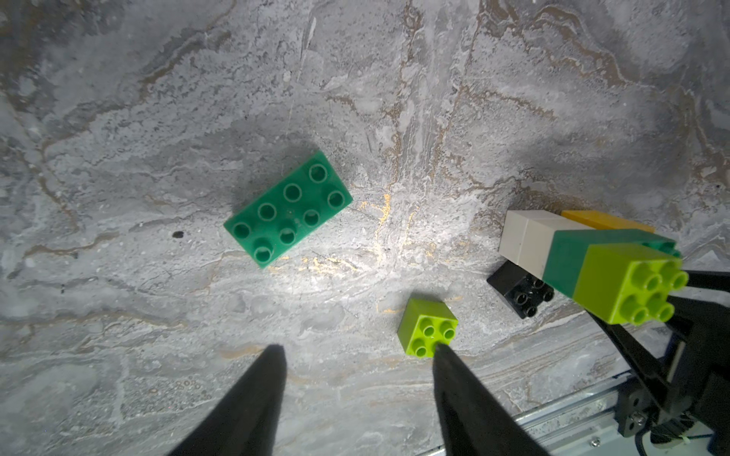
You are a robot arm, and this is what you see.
forward TCP travel left to the lime brick near x=429, y=327 = 6.1 cm
jaw tips to the half-built giraffe forward along the gripper's axis = 5.6 cm
jaw tip to the long green brick near x=288, y=208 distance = 7.8 cm
fingertip advance needed to reach the black brick near x=521, y=290 = 8.0 cm
required lateral move for the half-built giraffe = right
